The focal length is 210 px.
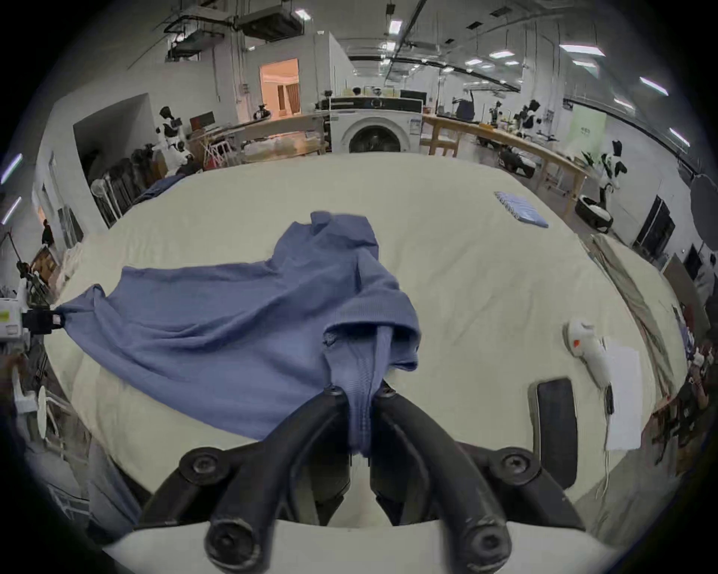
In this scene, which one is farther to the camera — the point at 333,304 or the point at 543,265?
the point at 543,265

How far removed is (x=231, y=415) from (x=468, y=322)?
1.041 ft

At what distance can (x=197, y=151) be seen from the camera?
2915 mm

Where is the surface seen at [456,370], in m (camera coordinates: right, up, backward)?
(0.115, -0.099, -0.222)

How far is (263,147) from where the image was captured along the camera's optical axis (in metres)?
1.653

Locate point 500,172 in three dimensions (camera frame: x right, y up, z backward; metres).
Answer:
(0.681, 0.550, -0.776)

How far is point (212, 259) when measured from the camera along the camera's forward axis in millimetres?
356

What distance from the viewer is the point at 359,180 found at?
577mm

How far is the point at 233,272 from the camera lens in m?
0.320

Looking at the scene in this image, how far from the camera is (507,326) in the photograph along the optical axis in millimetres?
254

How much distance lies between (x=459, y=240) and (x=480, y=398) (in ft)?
0.959

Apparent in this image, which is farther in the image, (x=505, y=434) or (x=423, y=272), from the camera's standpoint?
(x=423, y=272)

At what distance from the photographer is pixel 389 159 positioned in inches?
29.26

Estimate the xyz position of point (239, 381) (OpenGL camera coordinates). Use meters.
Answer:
(-0.140, -0.111, -0.208)

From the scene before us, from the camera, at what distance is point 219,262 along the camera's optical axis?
348mm

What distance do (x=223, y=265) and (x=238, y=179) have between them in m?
0.559

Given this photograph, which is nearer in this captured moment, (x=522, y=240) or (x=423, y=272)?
(x=423, y=272)

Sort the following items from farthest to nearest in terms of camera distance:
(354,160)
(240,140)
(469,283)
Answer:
(240,140) > (354,160) > (469,283)

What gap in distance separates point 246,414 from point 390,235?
0.359 meters

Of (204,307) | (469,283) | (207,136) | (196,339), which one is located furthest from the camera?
(207,136)

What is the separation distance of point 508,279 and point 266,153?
2.020 meters

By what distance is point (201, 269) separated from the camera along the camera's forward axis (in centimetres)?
31.5

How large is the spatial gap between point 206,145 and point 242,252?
15.931ft
